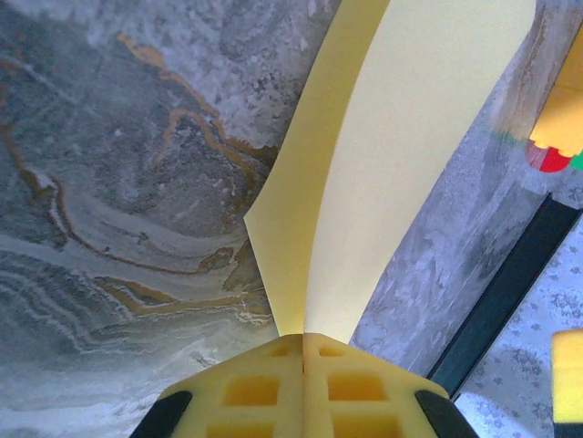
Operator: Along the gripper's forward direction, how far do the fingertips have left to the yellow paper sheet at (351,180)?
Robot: 4 cm in the pointing direction.
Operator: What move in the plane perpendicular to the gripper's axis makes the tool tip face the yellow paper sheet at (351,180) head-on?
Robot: Translate 2 cm to the right and 3 cm up.
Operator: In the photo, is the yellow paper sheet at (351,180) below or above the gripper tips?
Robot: The yellow paper sheet at (351,180) appears above the gripper tips in the photo.
